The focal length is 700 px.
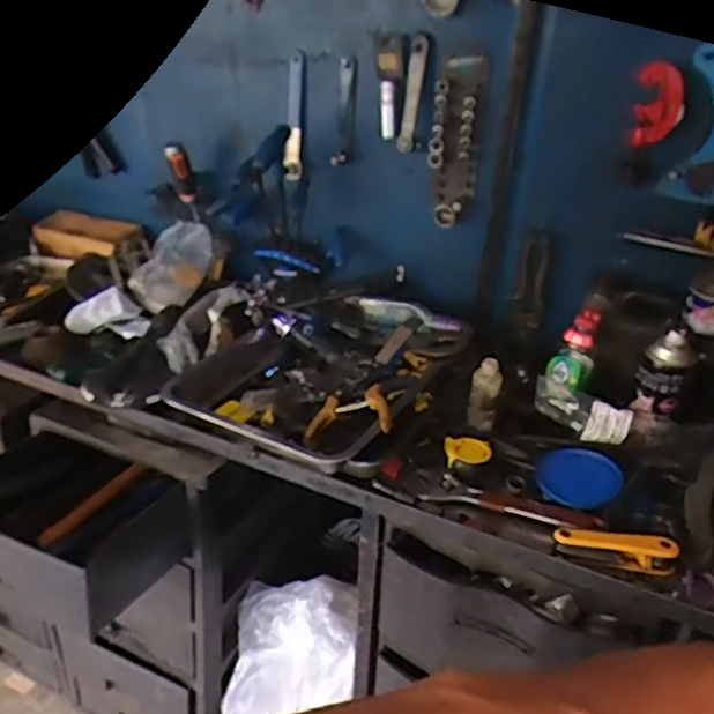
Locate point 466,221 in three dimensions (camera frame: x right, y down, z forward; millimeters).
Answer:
(172, -213, 1096)

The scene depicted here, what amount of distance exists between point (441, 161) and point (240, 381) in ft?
1.475

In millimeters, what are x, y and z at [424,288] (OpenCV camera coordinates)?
(112, -114, 1154)

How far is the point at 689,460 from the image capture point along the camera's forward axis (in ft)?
3.024

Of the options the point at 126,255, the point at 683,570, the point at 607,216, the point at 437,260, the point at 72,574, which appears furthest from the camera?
the point at 126,255

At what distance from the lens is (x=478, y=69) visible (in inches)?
38.57

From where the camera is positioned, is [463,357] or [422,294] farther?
[422,294]

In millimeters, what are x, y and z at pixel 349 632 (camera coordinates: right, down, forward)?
(-12, 451, 1141)

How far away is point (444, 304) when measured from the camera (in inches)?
45.28

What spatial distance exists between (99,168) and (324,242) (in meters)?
0.482

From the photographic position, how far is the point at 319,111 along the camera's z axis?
113.0cm

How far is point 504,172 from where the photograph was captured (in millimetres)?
1044

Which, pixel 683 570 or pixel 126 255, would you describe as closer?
pixel 683 570

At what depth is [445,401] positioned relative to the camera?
1.099 m

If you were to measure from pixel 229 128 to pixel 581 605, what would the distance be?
3.104ft

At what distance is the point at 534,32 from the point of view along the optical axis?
94.6 centimetres

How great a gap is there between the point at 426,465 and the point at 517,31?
1.909 feet

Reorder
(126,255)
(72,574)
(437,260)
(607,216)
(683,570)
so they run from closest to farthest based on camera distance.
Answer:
(683,570) < (72,574) < (607,216) < (437,260) < (126,255)

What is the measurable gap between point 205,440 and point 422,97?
586mm

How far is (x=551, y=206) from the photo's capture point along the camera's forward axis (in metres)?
1.026

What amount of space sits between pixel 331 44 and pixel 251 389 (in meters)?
0.552

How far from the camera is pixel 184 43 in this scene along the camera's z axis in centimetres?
118.2

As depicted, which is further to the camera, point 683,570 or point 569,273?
point 569,273
